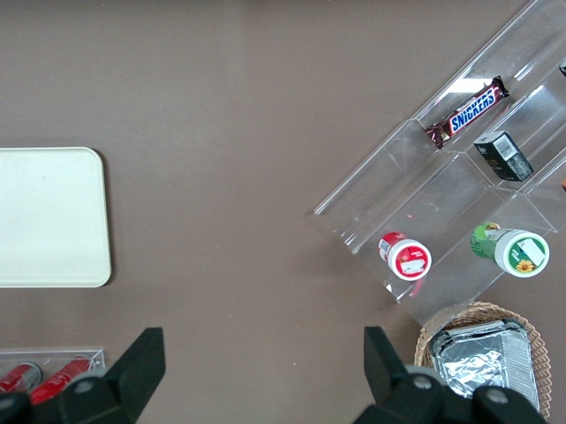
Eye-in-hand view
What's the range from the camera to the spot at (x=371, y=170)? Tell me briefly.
The distance from the camera to the spot at (x=371, y=170) is 602 millimetres.
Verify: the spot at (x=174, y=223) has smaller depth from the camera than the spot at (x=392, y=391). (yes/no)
No.
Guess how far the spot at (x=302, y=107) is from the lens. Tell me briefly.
The distance between the lens and the spot at (x=302, y=107) is 595 millimetres.
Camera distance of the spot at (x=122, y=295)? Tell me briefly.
The distance between the lens and the spot at (x=122, y=295) is 655 millimetres.
